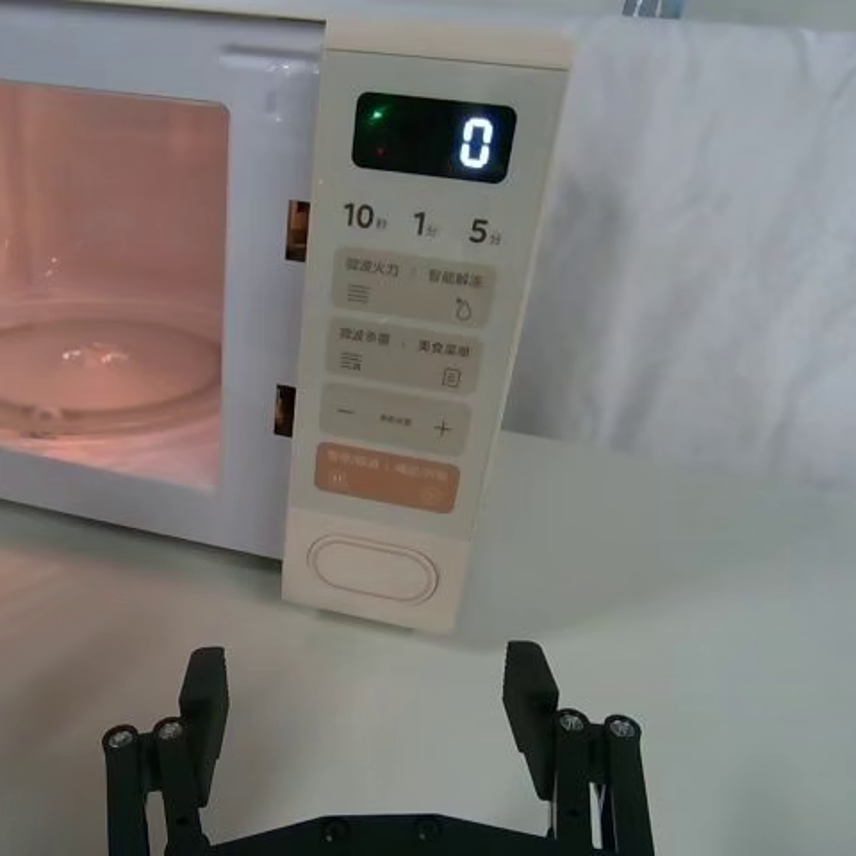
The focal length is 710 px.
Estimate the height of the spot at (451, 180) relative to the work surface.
Its height is 207 millimeters.
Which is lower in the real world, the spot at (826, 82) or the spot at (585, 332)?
The spot at (585, 332) is lower.
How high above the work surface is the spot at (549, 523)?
It's 0 millimeters up.
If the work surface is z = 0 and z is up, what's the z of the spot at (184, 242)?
It's 96 millimeters up.
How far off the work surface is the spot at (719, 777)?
Its height is 0 millimeters.
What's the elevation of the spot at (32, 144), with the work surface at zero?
Its height is 161 millimeters.
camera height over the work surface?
The camera is at 233 millimeters.
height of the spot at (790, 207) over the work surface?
It's 185 millimeters up.
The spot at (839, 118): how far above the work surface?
Its height is 248 millimeters.
